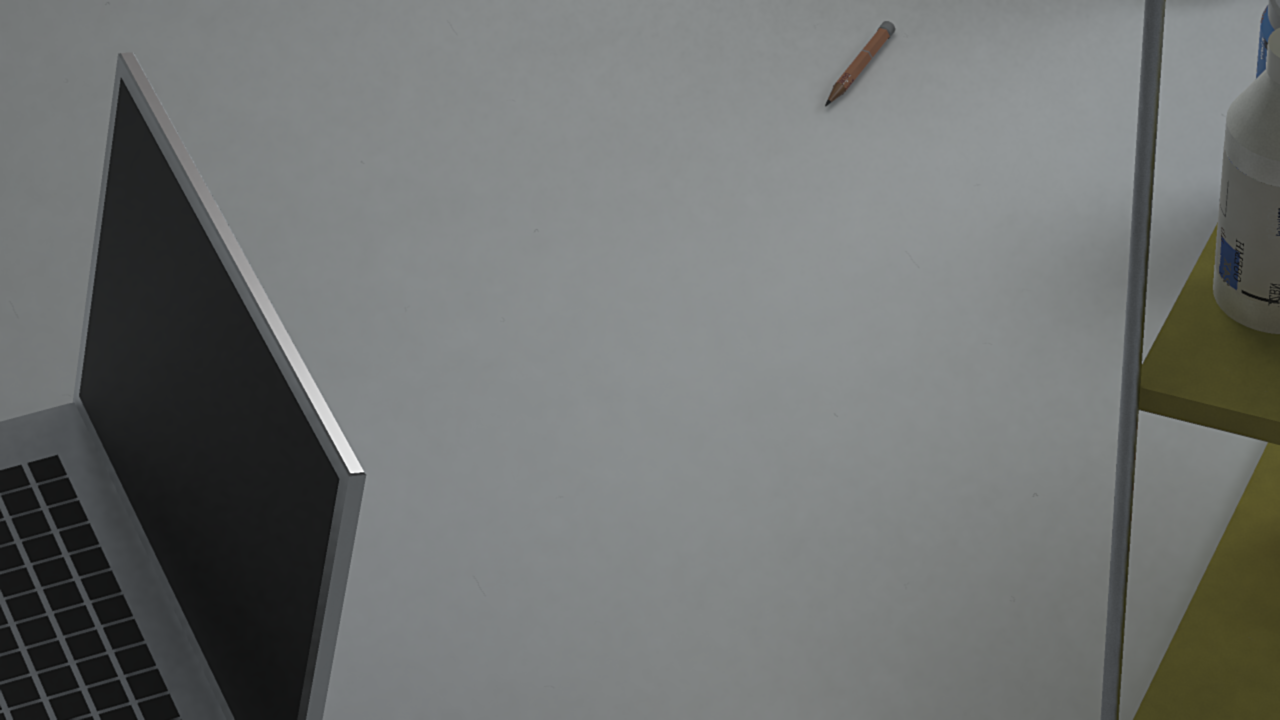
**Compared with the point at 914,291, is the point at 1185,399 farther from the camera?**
No.

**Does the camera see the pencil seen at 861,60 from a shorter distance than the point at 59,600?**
No.

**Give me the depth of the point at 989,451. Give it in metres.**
2.19 metres.

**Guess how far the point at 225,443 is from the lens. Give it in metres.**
2.00 metres.

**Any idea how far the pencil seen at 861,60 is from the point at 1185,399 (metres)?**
0.64 metres.

